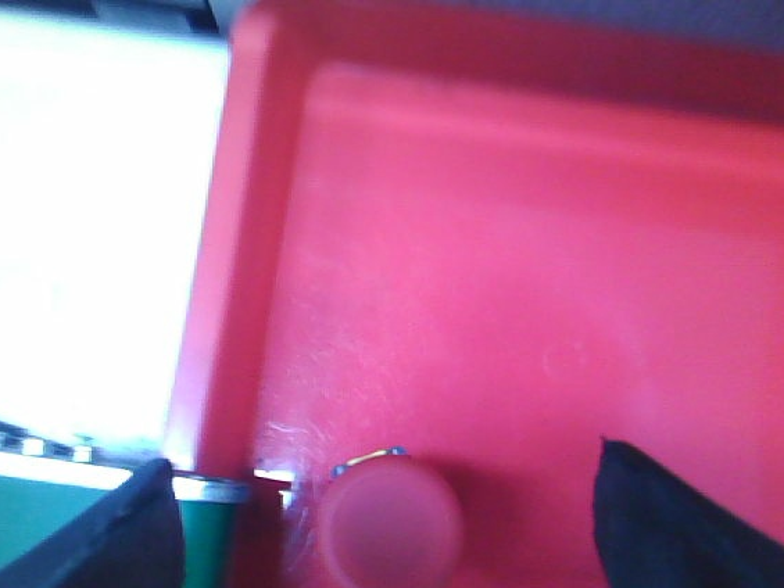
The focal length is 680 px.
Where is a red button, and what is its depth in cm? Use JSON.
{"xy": [392, 533], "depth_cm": 17.5}
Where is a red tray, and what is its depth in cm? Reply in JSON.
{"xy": [525, 276], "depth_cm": 26.6}
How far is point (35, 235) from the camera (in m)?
0.269
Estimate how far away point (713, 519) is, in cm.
8.8
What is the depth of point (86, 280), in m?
0.265
